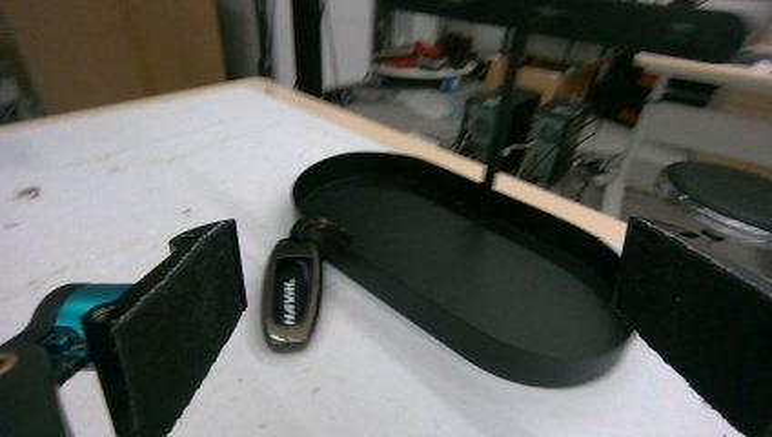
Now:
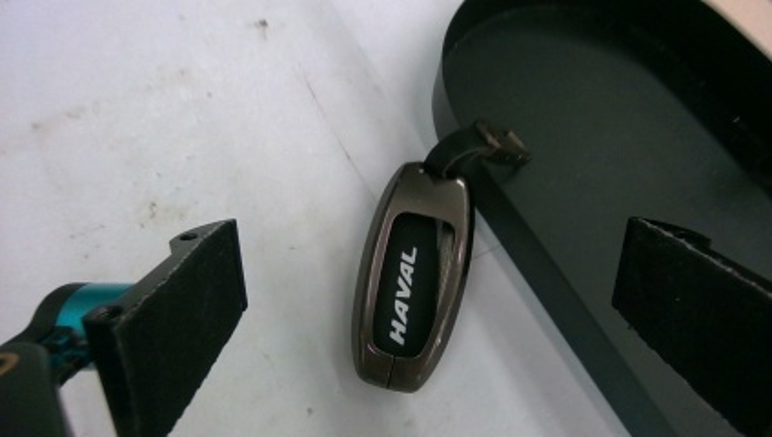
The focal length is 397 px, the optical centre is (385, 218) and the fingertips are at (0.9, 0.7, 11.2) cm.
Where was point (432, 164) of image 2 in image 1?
[293, 236]
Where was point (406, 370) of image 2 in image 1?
[296, 332]
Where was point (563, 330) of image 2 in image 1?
[396, 307]
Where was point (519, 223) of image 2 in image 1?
[357, 259]
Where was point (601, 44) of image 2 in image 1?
[383, 187]
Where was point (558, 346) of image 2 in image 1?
[390, 314]
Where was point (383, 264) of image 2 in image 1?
[274, 285]
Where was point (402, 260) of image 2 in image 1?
[285, 286]
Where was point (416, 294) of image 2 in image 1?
[297, 299]
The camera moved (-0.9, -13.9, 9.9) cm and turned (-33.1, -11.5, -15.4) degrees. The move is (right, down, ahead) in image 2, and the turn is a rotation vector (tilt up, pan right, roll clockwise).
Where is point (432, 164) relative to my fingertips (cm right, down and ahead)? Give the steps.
Match in image 1: (293, 236)
Lens distortion: small
With the camera's turn undone = (293, 236) rotated by (33.1, 11.5, 15.4) degrees = (400, -30)
Disparity in y = -30 - 164 = -194 px
Pixels from centre = -30 - 218 = -248 px
Depth = (focal length · move down - pixels from centre · move ahead) / disparity = (397 · (-13.9) - (-248) · 9.9) / (-194) = (-5518.3 - (-2455.2)) / (-194) = -3063.1 / (-194) = 15.8 cm
Right of the camera = (x - centre x) · depth / focal length = (432 - 385) · 15.8 / 397 = 1.9 cm
Down from the camera = (y - centre y) · depth / focal length = (164 - 218) · 15.8 / 397 = -2.1 cm
Offset = (right, down, depth) - fingertips = (1.9, -2.1, 15.8) - (0.9, 0.7, 11.2) = (1.0, -2.8, 4.6) cm
Between the fingers? no
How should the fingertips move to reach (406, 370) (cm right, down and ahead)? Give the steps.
Match in image 1: (296, 332)
Lens distortion: small
With the camera's turn undone = (296, 332) rotated by (33.1, 11.5, 15.4) degrees = (382, 81)
Disparity in y = 81 - 370 = -289 px
Pixels from centre = 81 - 218 = -137 px
Depth = (focal length · move down - pixels from centre · move ahead) / disparity = (397 · (-13.9) - (-137) · 9.9) / (-289) = (-5518.3 - (-1356.3)) / (-289) = -4162 / (-289) = 14.4 cm
Right of the camera = (x - centre x) · depth / focal length = (406 - 385) · 14.4 / 397 = 0.8 cm
Down from the camera = (y - centre y) · depth / focal length = (370 - 218) · 14.4 / 397 = 5.5 cm
Offset = (right, down, depth) - fingertips = (0.8, 5.5, 14.4) - (0.9, 0.7, 11.2) = (-0.1, 4.8, 3.2) cm
Between the fingers? no
